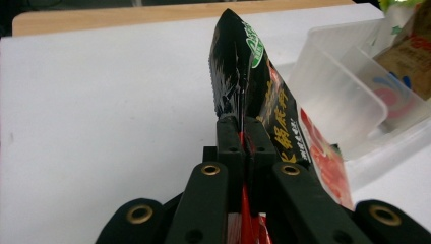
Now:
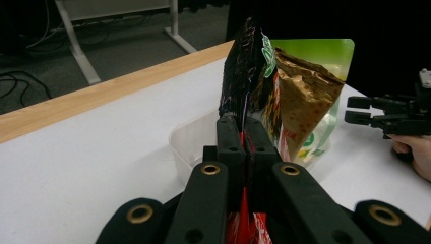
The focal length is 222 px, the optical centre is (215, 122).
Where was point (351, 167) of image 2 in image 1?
out of view
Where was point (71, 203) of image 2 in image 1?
[177, 92]
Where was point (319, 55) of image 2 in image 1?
out of view
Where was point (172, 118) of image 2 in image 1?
[271, 45]
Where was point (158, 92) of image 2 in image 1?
[255, 20]
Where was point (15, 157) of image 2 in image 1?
[123, 41]
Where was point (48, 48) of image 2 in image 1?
out of view
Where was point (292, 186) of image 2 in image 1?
on the gripper
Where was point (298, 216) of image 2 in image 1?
on the gripper
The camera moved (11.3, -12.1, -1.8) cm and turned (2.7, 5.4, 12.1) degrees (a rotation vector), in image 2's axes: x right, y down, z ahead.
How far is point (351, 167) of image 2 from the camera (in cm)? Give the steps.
In image 1: out of view, so can't triangulate
Estimated depth ≈ 39.0 cm
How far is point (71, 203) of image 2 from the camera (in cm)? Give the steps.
In image 1: (177, 92)
Lens distortion: small
Corrected for the turn = (177, 92) rotated by (-2.7, -5.4, -12.1) degrees = (151, 113)
Shift in y = 113 − 203 = -90 px
Pixels from centre = 113 − 122 = -9 px
Depth = (focal length × move down − pixels from centre × move ahead) ÷ shift = (222 × (-12.1) − (-9) × (-1.8)) ÷ (-90) = (-2686.2 − 16.2) ÷ (-90) = -2702.4 ÷ (-90) = 30.0 cm
